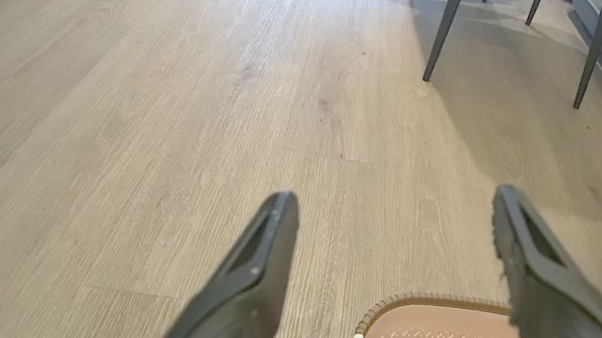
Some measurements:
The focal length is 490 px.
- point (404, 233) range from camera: 75.5 cm
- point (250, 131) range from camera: 90.5 cm
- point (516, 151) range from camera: 92.9 cm
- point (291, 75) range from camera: 105.1 cm
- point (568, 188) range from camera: 85.8 cm
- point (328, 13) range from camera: 128.7 cm
